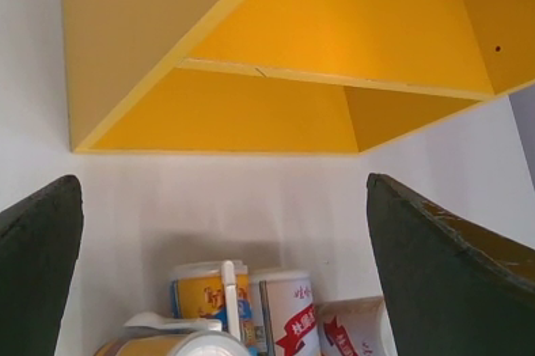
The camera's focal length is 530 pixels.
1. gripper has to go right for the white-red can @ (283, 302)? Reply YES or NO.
YES
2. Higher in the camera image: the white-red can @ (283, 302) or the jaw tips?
The jaw tips
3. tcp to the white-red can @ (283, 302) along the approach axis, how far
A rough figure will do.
Approximately 0.09 m
